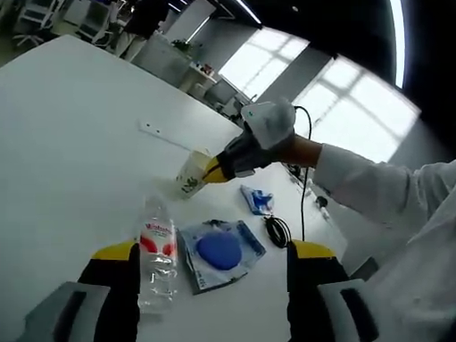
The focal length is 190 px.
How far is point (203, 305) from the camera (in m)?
0.21
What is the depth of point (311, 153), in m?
0.30
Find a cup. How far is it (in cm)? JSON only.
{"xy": [188, 179], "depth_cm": 35.8}
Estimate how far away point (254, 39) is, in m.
3.92
